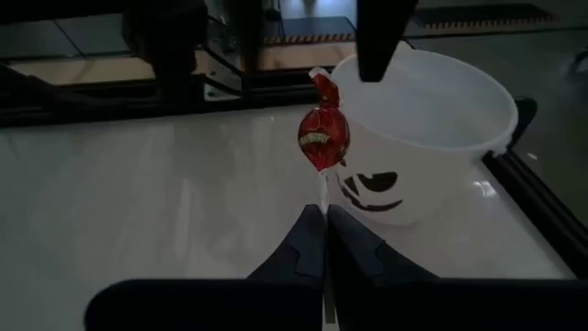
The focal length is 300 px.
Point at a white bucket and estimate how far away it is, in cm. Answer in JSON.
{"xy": [432, 116], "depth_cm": 30.7}
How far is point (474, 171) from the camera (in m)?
0.34
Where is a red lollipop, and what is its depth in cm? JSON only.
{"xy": [323, 130], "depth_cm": 11.3}
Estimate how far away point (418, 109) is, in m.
0.31
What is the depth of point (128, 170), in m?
0.34
